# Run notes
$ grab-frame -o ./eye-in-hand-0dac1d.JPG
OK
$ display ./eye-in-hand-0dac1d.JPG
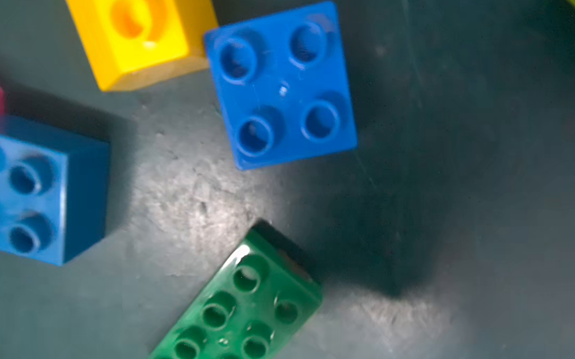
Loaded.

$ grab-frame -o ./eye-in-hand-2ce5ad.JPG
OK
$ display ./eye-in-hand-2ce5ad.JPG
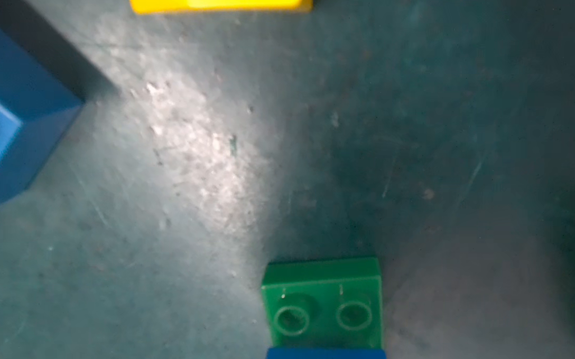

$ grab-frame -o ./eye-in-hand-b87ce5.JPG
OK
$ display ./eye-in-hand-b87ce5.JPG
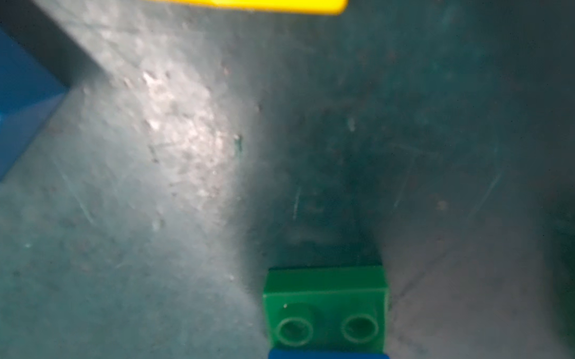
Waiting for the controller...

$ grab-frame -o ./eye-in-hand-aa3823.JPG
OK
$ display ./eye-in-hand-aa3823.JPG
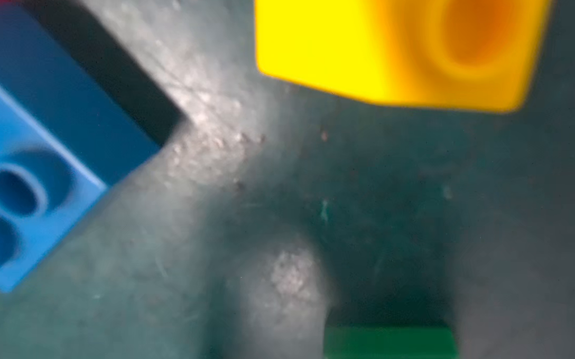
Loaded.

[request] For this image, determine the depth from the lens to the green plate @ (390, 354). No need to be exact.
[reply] about 76 millimetres
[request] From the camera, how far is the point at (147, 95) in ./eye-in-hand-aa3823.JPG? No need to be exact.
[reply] about 73 millimetres
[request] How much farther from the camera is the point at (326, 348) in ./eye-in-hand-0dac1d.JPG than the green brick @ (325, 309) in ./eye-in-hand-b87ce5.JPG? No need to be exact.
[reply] 37 millimetres
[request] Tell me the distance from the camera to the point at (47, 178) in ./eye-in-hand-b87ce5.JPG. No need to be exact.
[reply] about 88 millimetres
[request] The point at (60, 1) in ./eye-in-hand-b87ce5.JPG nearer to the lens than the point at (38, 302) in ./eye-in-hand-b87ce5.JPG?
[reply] yes
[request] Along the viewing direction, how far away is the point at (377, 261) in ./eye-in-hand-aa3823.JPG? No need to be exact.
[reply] about 81 millimetres
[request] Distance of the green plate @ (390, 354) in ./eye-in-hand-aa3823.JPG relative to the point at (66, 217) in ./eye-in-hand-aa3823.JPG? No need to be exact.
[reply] about 69 millimetres
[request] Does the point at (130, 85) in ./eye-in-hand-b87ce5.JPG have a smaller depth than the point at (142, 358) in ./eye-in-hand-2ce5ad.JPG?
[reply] yes
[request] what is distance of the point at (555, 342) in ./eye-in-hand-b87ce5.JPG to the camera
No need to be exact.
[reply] about 100 millimetres
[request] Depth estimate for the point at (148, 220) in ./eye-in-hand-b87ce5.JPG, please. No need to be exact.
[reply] about 91 millimetres
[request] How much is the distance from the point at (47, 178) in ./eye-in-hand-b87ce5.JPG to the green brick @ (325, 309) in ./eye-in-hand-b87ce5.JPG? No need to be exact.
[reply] about 72 millimetres
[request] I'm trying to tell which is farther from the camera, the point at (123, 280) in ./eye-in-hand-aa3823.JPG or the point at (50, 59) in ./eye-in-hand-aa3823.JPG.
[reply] the point at (123, 280) in ./eye-in-hand-aa3823.JPG
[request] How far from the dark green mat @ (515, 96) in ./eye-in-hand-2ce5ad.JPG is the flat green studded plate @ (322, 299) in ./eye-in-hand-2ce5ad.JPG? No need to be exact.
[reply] about 65 millimetres
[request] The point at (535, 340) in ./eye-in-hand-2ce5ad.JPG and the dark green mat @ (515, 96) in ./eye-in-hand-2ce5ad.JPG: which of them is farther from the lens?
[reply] the point at (535, 340) in ./eye-in-hand-2ce5ad.JPG
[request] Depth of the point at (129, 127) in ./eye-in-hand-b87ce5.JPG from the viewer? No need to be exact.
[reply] about 82 millimetres
